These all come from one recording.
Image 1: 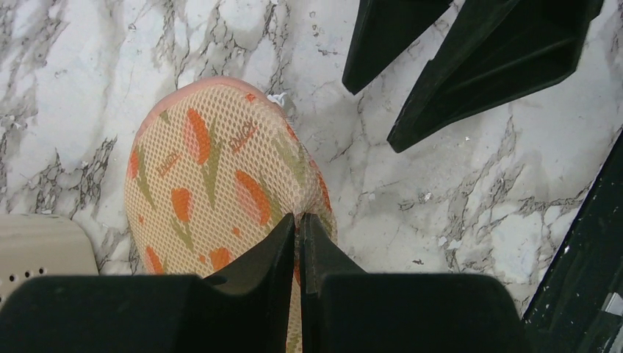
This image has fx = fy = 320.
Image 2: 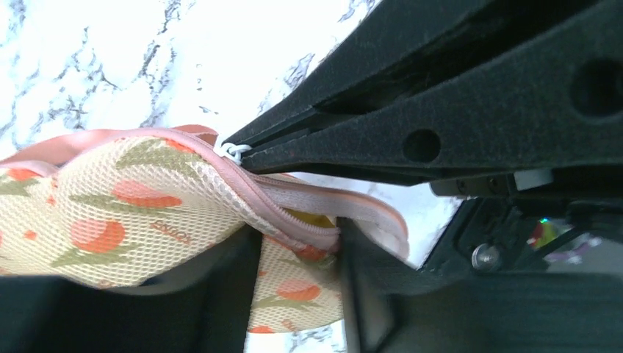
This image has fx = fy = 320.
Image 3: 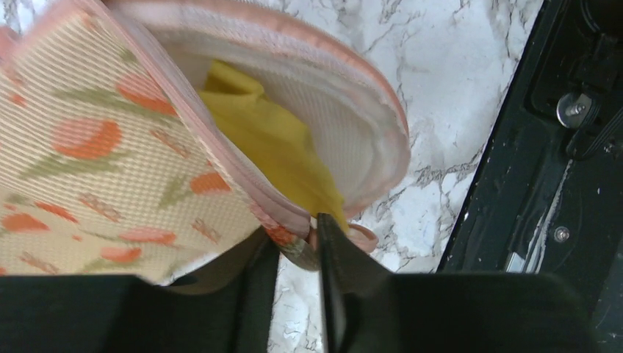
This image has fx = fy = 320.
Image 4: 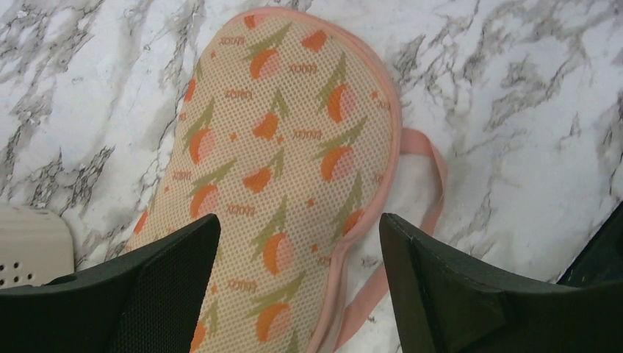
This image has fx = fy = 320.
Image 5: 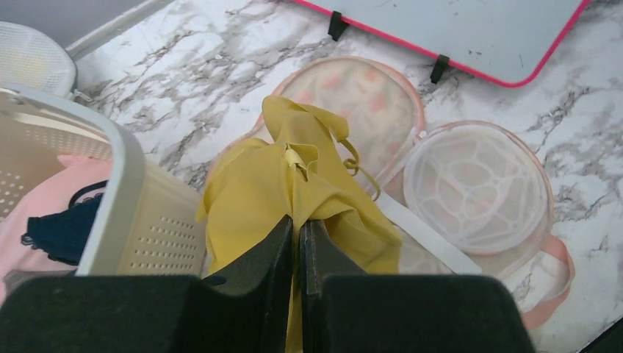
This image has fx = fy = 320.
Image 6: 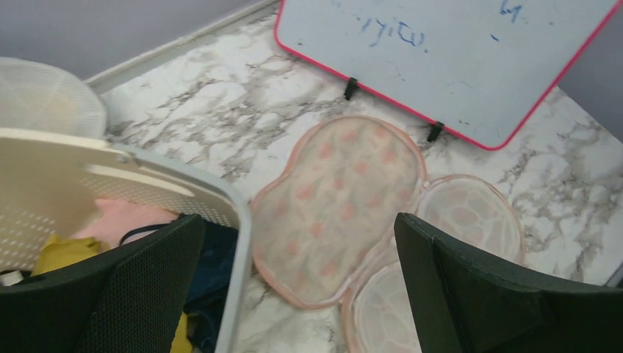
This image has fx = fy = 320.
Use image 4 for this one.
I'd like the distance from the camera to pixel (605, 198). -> ~9.9 in
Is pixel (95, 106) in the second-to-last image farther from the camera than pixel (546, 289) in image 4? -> yes
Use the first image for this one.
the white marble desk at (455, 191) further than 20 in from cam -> no
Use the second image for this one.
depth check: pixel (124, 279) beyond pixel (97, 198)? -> yes
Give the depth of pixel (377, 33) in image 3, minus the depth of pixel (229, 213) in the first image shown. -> 3.2 in
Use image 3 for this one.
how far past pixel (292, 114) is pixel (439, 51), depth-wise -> ~4.3 in
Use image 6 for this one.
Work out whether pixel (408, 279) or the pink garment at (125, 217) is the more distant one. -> the pink garment at (125, 217)
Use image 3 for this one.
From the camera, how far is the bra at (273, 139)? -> ~5.5 in
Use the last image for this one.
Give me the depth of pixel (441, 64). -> ~18.4 in
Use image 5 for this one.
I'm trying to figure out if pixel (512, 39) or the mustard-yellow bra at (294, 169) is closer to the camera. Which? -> the mustard-yellow bra at (294, 169)
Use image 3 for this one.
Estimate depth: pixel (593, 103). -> ~9.7 in
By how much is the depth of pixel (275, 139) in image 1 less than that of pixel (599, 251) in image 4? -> 4.1 in
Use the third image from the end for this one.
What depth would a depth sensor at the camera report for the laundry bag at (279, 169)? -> ~9.3 in
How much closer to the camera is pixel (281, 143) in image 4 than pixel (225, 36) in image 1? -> 1.6 in
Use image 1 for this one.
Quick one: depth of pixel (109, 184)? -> ~11.1 in
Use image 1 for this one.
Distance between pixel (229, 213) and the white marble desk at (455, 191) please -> ~7.4 in
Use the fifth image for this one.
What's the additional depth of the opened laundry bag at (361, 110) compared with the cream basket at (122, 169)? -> ~8.2 in
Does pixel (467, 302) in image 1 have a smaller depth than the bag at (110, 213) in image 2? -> yes
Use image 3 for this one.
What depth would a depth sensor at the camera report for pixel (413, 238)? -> ~9.8 in
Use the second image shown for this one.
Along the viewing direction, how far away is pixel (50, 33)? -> ~9.5 in
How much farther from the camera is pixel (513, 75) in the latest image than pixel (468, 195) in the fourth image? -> 6.9 in
